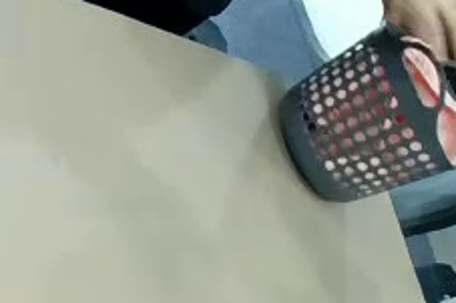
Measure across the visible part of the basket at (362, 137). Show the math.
Real span ≈ 19.9 cm
Opposite edges: (349, 50), (413, 179)
Apparent span = √((413 − 349)² + (179 − 50)²) = 144 px
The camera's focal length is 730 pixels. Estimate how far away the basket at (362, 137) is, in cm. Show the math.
Distance = focal length × real span ÷ apparent span = 730 × 19.9 ÷ 144 = 100.9 cm
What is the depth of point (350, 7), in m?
1.555
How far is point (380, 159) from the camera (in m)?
0.968
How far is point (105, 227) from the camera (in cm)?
69.9
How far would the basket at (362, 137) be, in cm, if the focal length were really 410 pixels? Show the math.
Distance = focal length × real span ÷ apparent span = 410 × 19.9 ÷ 144 = 56.7 cm
